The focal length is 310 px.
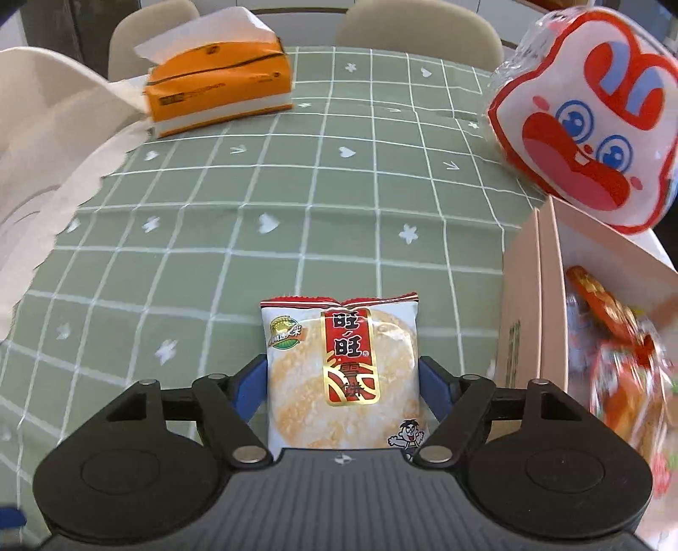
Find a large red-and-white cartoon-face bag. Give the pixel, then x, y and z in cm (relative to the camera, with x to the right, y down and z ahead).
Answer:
[589,123], at (21.1, -13.9, 18.1)

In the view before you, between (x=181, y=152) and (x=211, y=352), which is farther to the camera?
(x=181, y=152)

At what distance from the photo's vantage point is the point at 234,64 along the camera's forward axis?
251 millimetres

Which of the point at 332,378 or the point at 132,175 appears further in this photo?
the point at 132,175

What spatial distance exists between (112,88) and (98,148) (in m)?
0.087

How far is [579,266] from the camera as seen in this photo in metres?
0.186

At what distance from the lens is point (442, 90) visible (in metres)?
0.339

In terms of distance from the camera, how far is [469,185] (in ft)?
0.841

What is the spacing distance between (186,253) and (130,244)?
0.057m

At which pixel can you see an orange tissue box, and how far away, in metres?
(220, 88), 0.255 metres

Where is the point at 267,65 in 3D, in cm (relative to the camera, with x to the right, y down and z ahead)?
(-7.7, -22.3, 25.7)

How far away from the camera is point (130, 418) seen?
0.229 feet

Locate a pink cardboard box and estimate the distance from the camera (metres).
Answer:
[538,321], 0.136 metres

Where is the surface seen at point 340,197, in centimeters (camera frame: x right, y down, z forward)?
(-0.2, -6.8, 23.7)

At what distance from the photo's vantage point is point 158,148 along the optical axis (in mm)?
269

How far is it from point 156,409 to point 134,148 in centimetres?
32.6

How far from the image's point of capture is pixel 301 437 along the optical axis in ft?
0.370

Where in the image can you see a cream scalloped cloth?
[55, 161]

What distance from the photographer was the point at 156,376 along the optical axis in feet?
0.515

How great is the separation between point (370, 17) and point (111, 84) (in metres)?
0.558

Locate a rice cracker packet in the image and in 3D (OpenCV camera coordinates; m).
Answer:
(341, 373), at (-0.001, 0.035, 0.123)

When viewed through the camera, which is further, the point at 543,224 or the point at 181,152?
the point at 181,152
